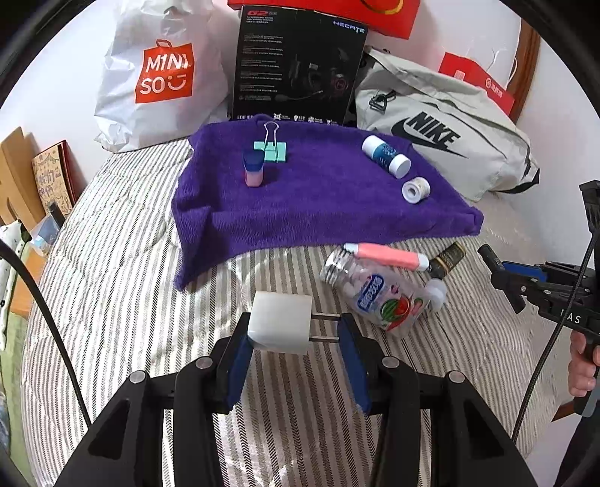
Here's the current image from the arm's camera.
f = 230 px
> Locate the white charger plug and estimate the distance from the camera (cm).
<281, 328>, 10.0 cm
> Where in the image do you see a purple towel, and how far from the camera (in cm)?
<319, 199>, 23.9 cm
